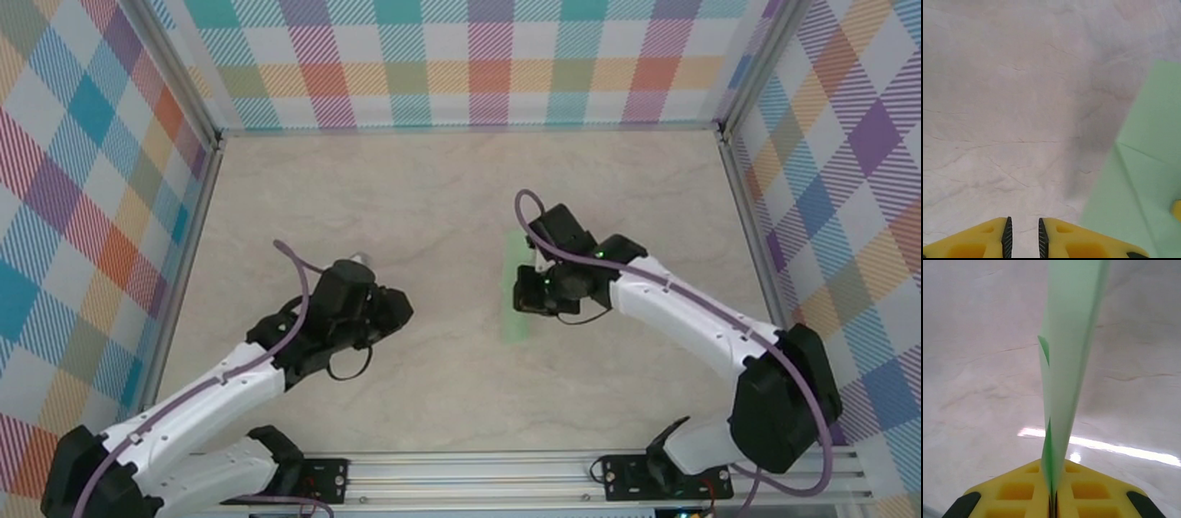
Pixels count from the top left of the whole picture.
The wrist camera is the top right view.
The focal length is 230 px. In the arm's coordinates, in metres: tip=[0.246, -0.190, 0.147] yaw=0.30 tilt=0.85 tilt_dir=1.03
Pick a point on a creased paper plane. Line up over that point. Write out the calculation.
Creased paper plane: pixel (1156, 170)
Spot straight below the gripper: (924, 193)
Gap right in the image ≈ 0.188 m
Gap up in the image ≈ 0.015 m
Image right, in the arm's axes = (cos(yaw), sin(yaw)) = (cos(0.30), sin(0.30)) = (0.955, 0.296)
Image up, in the arm's axes = (-sin(yaw), cos(yaw)) = (-0.296, 0.955)
Move = gap right × image right + gap up × image up = 0.188 × (0.955, 0.296) + 0.015 × (-0.296, 0.955) = (0.175, 0.070) m
New position = tip + move = (0.246, -0.190) + (0.175, 0.070) = (0.421, -0.120) m
Length of the move = √(0.175² + 0.070²) = 0.188 m
Lined up to begin with (within 0.02 m)? 0.188 ≥ 0.02, so no
